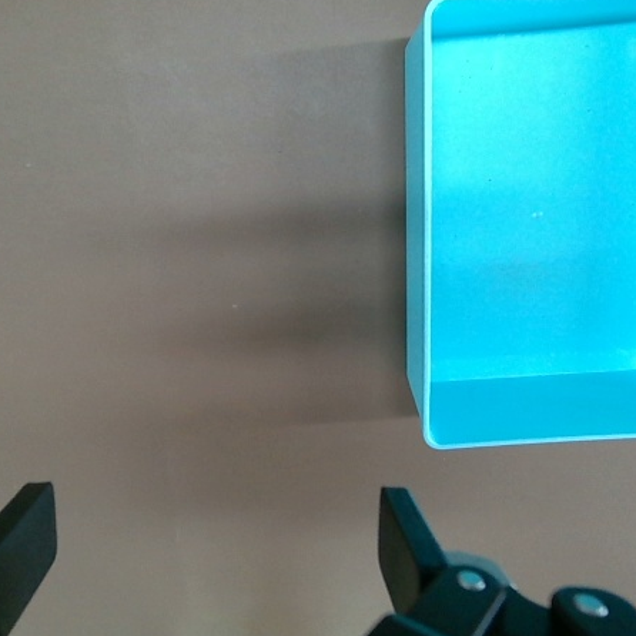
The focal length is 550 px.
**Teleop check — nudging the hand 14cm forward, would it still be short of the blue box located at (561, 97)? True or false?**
true

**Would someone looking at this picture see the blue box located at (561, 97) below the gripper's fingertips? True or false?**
false

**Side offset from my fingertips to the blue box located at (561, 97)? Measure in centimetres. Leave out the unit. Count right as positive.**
26.1

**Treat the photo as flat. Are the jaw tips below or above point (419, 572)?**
above

